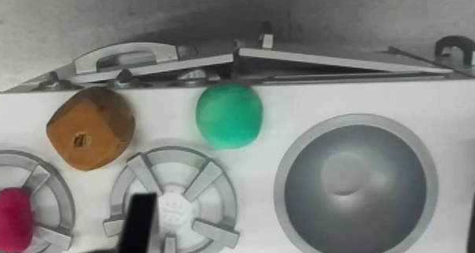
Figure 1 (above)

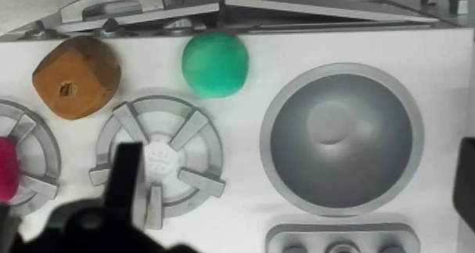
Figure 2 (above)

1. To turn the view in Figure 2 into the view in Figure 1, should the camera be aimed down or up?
Up.
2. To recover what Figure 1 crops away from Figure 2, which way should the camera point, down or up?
Down.
